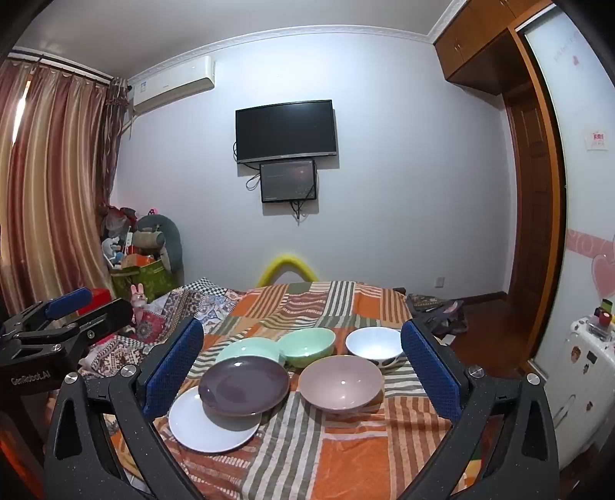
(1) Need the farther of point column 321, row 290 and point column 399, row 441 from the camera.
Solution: Of the pair point column 321, row 290 and point column 399, row 441, the one farther out is point column 321, row 290.
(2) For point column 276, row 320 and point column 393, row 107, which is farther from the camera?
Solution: Of the two, point column 276, row 320 and point column 393, row 107, the farther is point column 393, row 107.
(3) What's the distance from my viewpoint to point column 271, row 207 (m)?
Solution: The camera's distance to point column 271, row 207 comes out to 1.75 m.
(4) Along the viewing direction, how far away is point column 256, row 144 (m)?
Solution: Point column 256, row 144 appears at a camera distance of 1.59 m.
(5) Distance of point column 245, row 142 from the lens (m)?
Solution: The camera is separated from point column 245, row 142 by 1.59 m.
